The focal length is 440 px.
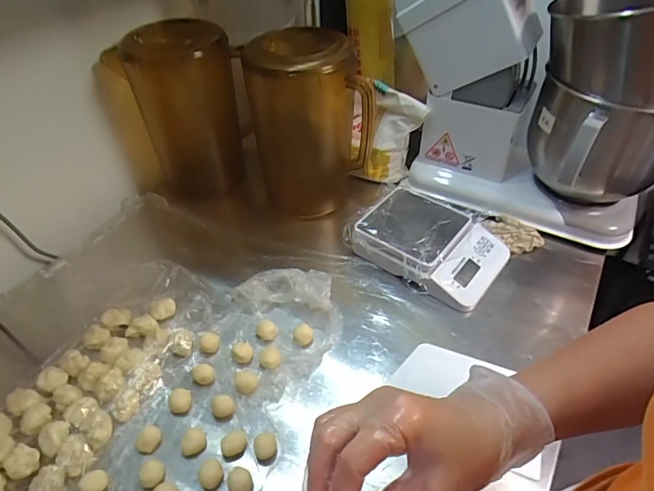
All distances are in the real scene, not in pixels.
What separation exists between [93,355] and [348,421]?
497mm

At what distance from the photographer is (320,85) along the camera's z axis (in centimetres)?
66.7

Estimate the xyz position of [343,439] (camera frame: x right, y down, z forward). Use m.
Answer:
(0.009, 0.111, 0.253)

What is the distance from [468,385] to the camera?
1.022 ft

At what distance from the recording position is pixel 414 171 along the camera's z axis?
0.891 metres

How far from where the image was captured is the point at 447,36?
0.698 metres

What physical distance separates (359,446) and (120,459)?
40.7 centimetres

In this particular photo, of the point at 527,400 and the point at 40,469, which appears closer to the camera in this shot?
the point at 527,400

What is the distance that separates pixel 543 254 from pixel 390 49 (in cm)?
50.4

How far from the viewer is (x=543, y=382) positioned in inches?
12.57

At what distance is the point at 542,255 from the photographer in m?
0.792

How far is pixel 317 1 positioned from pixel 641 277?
4.331 ft

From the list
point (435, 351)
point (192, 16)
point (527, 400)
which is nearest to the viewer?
point (527, 400)

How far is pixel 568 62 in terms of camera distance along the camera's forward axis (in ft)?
2.195

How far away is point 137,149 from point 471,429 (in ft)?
3.042

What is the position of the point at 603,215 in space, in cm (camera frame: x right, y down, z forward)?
(48.3, -5.3, 78.3)

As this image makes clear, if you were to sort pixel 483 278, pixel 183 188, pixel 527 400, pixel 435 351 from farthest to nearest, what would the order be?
pixel 183 188 > pixel 483 278 > pixel 435 351 > pixel 527 400

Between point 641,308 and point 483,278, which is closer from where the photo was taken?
point 641,308

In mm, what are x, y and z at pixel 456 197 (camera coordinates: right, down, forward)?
(243, -89, 835)

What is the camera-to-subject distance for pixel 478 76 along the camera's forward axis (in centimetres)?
73.9

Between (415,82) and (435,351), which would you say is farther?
(415,82)

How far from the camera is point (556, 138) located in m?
0.744

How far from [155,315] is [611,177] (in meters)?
0.755
